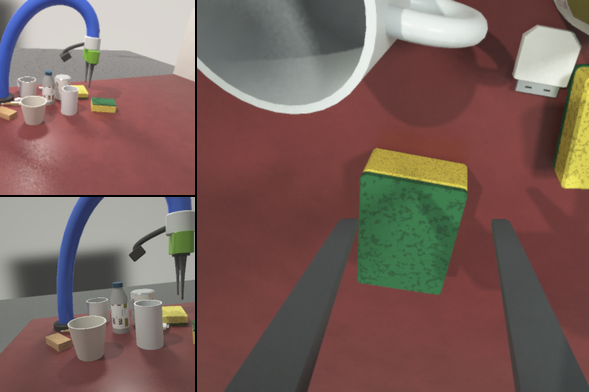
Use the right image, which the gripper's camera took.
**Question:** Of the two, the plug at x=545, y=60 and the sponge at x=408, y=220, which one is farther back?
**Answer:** sponge

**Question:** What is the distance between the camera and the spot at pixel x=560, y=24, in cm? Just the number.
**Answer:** 17.4

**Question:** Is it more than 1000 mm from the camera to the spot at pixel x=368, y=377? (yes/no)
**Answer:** no

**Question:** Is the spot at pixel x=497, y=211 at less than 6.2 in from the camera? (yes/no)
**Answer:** no

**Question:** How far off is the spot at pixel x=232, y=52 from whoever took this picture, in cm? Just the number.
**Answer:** 13.0

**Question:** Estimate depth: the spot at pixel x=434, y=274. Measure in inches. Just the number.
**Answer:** 10.2

